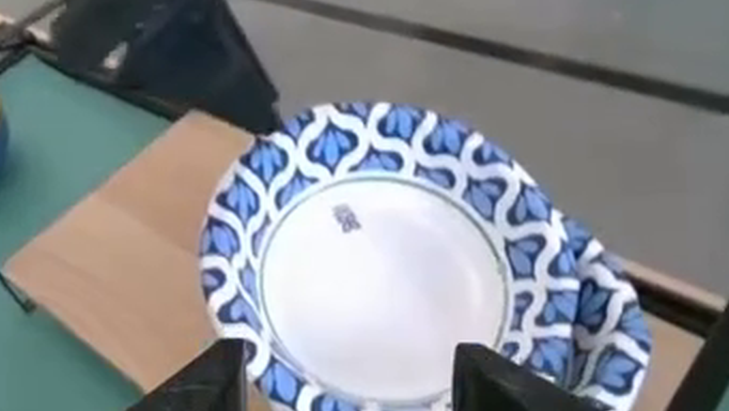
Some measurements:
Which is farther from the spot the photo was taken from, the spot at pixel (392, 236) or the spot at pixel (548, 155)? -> The spot at pixel (548, 155).
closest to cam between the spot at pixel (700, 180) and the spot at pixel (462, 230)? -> The spot at pixel (462, 230).
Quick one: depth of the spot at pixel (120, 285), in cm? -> 44.3 cm.
